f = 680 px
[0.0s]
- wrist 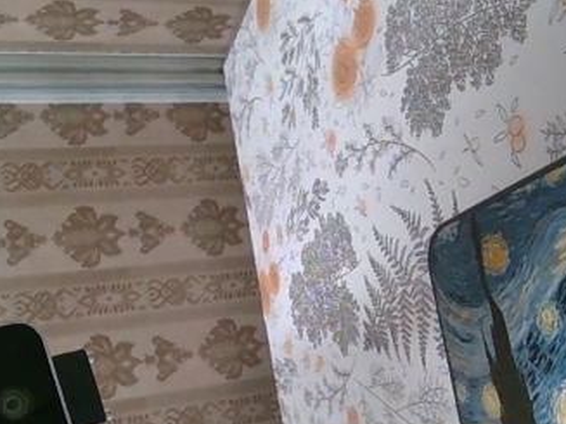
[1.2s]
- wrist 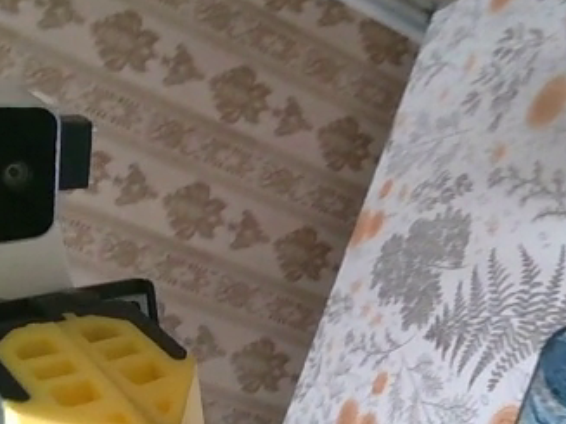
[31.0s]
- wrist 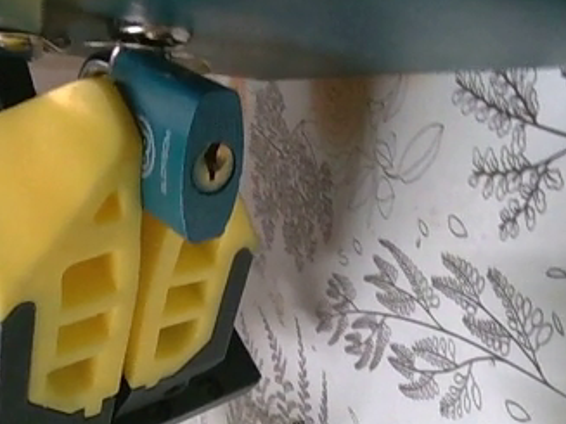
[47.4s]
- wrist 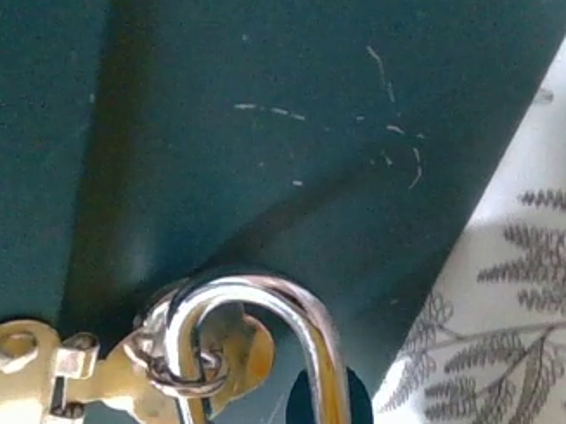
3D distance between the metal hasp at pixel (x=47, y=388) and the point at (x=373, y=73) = 51 millimetres
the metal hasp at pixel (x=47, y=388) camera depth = 77 millimetres
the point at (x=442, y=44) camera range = 78 millimetres
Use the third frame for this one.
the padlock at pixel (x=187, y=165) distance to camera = 103 millimetres
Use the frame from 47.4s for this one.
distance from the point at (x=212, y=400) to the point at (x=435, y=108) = 46 millimetres
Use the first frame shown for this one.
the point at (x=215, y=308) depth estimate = 765 millimetres
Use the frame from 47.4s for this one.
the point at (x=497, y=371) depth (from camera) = 96 millimetres
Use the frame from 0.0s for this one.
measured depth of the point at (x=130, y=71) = 792 millimetres
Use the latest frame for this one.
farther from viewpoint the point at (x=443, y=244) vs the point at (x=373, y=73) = The point at (x=443, y=244)
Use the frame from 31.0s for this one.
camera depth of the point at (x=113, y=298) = 123 millimetres
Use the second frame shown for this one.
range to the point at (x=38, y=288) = 215 millimetres
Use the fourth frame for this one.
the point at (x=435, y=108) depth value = 84 millimetres
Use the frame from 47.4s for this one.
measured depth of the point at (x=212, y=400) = 85 millimetres
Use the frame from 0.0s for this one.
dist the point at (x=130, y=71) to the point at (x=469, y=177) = 545 millimetres
